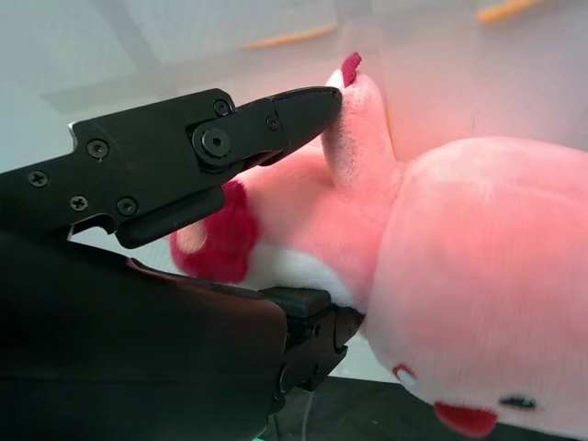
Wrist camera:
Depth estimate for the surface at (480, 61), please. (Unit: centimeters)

The surface at (480, 61) sits about 12.2 cm away.

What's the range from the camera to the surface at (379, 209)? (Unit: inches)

The camera is 4.6 in from the surface at (379, 209).

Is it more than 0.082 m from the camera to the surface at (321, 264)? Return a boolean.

True

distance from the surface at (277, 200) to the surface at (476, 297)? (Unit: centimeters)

Looks like 6.8 cm.

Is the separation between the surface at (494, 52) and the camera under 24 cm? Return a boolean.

True

